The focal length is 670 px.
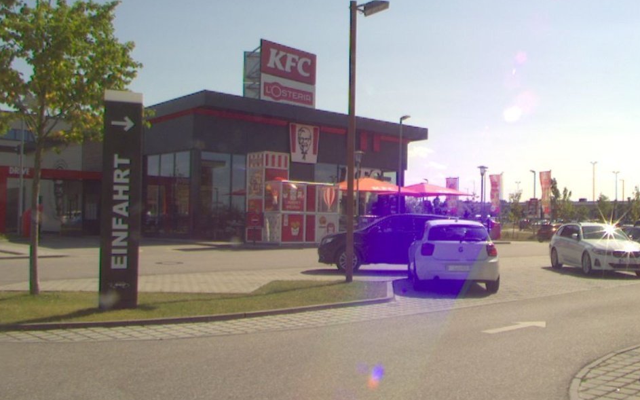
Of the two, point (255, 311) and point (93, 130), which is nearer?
point (255, 311)

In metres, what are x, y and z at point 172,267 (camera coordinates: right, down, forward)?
(-3.88, 1.76, 19.09)

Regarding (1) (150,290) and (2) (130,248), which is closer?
(2) (130,248)

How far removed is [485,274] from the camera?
12.9 meters

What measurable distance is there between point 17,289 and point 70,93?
3873 millimetres

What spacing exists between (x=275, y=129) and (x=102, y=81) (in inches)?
964

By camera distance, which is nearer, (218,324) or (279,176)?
(218,324)

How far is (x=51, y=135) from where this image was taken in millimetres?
12439

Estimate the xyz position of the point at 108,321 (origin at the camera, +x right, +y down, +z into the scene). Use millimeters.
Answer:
(-2663, 1512, 9273)

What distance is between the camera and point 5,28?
38.7 ft

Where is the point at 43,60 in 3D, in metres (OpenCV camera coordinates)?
(-4.24, -2.10, 11.44)

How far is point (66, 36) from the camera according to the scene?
1164 centimetres

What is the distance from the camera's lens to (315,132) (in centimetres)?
3693

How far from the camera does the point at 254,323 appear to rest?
9.45 metres

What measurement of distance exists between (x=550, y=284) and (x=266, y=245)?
46.6 ft

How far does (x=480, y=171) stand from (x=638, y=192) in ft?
79.5

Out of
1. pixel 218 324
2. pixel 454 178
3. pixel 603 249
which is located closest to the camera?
pixel 218 324

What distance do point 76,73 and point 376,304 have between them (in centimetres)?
621

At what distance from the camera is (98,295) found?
12.0m

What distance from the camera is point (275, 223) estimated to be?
27.9m

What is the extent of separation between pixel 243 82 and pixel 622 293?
6923 centimetres

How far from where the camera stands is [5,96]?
39.8 feet

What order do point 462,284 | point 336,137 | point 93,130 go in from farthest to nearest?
point 336,137 → point 462,284 → point 93,130
